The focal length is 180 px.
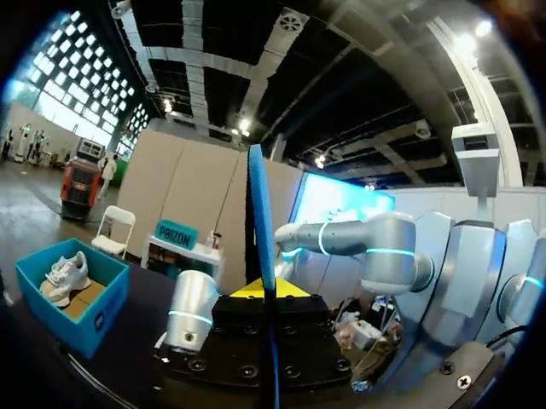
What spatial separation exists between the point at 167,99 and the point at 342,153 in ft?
26.019

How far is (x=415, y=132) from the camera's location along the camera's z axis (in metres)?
4.006

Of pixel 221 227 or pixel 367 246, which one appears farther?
pixel 221 227

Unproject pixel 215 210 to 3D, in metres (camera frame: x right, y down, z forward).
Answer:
(-0.663, 0.025, 2.069)

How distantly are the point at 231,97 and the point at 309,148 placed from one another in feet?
12.103

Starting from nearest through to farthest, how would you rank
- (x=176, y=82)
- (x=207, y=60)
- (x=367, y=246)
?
(x=367, y=246), (x=207, y=60), (x=176, y=82)

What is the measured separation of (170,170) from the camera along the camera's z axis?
201.9 centimetres

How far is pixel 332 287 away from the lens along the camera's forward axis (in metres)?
2.452

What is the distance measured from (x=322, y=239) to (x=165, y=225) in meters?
1.477

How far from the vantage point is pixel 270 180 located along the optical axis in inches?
84.14

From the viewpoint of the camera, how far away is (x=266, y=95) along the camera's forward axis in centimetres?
521.4

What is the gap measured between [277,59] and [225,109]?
3270 mm

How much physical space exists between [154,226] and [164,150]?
1001 millimetres

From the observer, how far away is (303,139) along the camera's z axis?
6.606 m

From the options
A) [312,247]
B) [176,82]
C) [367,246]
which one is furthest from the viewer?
[176,82]

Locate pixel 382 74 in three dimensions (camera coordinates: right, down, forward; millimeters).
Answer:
(2883, -3487, 3012)

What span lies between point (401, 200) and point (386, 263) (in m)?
2.548

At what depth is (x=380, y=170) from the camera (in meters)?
6.543

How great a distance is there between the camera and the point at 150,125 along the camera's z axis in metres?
6.651

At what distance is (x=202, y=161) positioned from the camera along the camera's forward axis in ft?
6.843

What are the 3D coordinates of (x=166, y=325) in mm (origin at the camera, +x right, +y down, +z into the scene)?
(-357, 397, 443)

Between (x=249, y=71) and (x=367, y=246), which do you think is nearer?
(x=367, y=246)

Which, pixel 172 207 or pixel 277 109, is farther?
pixel 277 109
